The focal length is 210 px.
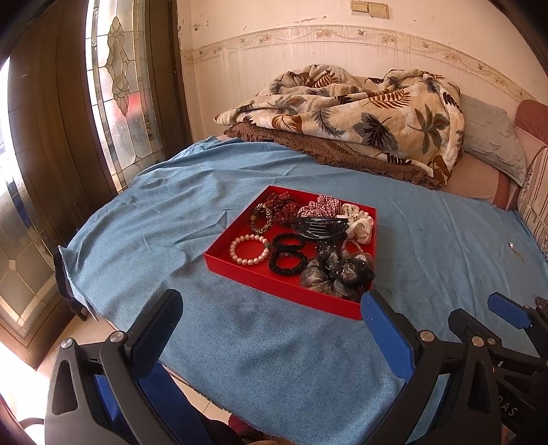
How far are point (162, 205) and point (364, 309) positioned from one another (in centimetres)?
49.7

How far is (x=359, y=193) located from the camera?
495 millimetres

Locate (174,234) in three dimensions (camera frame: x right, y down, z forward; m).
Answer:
(-0.193, 0.009, 0.384)

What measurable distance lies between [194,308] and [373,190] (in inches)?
19.76

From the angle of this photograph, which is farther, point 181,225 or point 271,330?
point 181,225

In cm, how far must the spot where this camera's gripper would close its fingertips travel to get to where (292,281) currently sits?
17.0

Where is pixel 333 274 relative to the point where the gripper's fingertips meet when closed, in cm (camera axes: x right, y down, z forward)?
(7.6, 2.1, 11.9)

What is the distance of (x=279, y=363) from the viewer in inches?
8.02

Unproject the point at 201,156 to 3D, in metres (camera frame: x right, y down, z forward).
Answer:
(-0.254, -0.263, 0.691)

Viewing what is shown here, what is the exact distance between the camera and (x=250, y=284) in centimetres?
28.8

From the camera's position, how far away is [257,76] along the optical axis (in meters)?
0.879

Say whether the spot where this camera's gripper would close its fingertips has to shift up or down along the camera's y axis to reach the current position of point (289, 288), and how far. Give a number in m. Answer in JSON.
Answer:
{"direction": "down", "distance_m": 0.038}

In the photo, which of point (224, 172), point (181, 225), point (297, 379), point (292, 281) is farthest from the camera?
point (224, 172)

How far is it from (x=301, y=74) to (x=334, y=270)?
2.901 feet

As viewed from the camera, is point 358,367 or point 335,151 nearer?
point 358,367

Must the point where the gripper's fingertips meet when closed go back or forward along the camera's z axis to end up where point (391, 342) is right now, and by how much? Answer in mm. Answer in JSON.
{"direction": "back", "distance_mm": 59}

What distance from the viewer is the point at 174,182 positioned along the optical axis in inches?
21.30

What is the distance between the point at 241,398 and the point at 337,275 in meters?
0.187

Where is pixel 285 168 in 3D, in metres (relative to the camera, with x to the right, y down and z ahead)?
(0.038, -0.185, 0.614)

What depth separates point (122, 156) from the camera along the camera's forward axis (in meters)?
0.812

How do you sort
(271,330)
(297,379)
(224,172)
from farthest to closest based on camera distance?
(224,172) > (271,330) > (297,379)

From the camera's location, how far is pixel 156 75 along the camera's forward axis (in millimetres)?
778

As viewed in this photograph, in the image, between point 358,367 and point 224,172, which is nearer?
point 358,367

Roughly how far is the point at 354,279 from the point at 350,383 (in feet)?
0.416

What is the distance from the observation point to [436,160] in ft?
1.652

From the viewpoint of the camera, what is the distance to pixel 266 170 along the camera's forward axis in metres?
0.605

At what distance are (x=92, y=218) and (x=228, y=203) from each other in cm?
41.8
